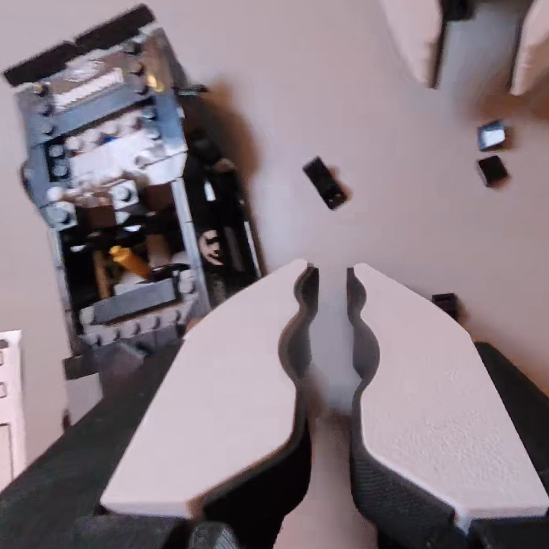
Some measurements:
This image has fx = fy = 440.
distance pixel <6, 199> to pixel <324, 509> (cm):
19
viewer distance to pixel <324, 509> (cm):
15
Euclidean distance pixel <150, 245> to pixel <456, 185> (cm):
12
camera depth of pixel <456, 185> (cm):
15
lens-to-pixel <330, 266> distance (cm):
16
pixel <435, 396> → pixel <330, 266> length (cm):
9
